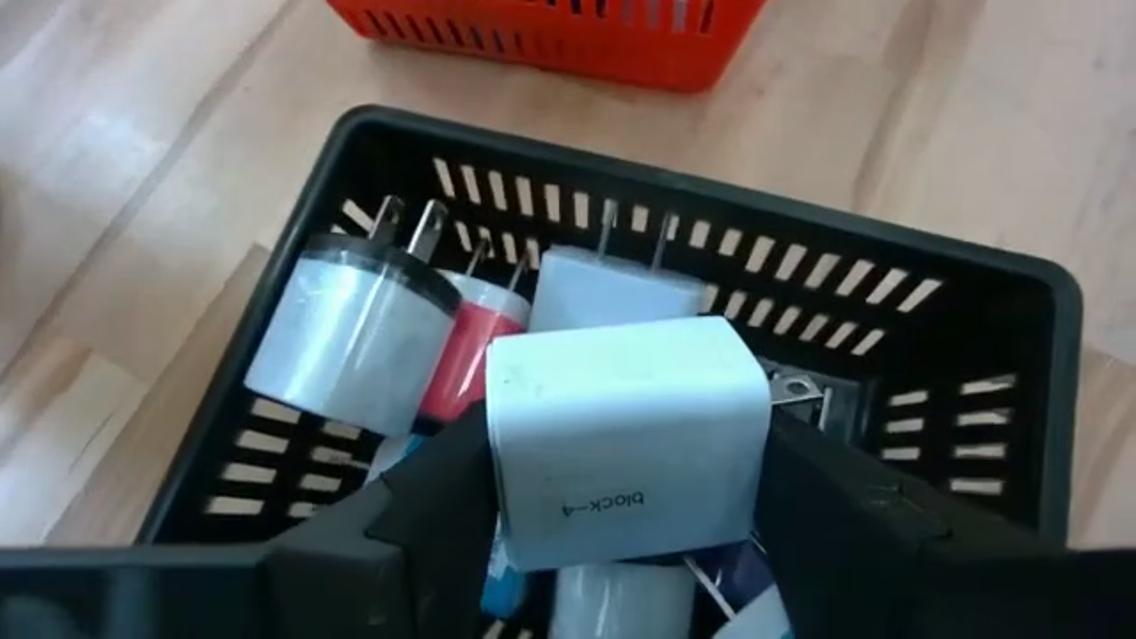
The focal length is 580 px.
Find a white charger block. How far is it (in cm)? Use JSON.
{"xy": [616, 435], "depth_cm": 8.4}
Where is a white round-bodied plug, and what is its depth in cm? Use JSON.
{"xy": [347, 329], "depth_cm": 10.0}
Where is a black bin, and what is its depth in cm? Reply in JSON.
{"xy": [994, 380], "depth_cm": 11.2}
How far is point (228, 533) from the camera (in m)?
0.116
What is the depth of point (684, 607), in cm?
11.1
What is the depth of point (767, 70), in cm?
18.6
